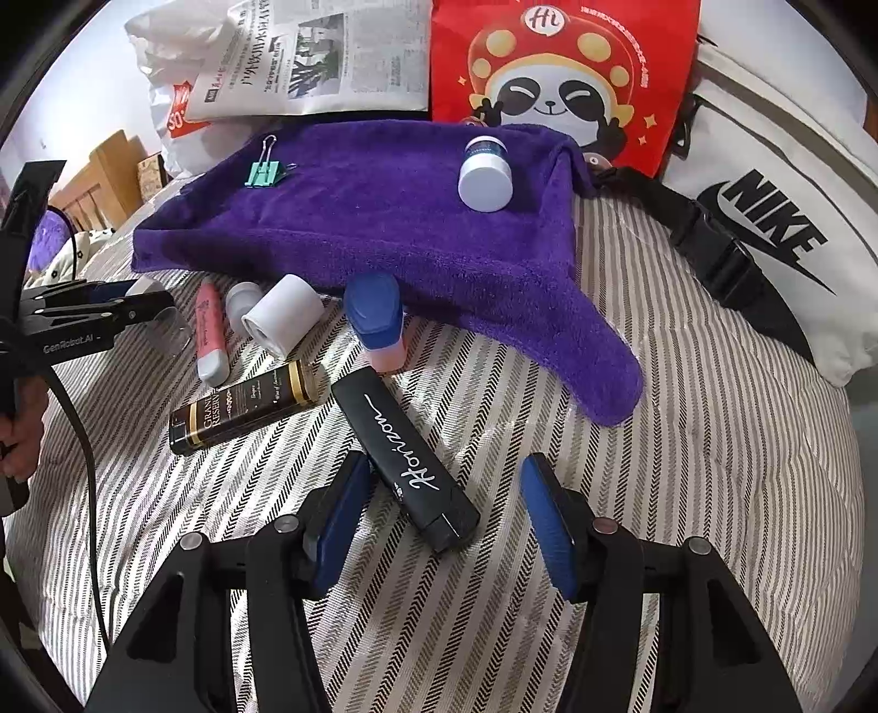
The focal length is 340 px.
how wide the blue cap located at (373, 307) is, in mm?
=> about 22 mm
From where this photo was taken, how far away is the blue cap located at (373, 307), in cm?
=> about 12.2 cm
